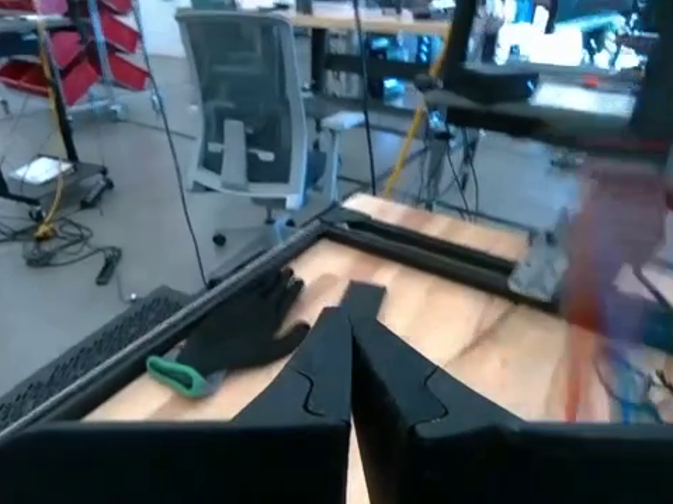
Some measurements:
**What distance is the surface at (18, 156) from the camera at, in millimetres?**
2940

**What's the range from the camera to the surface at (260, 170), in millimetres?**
1727

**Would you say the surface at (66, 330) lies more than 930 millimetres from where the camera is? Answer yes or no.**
Yes.

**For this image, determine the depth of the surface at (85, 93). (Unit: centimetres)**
352.8

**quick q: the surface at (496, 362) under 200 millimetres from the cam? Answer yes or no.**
No.

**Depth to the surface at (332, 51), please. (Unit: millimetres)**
2969

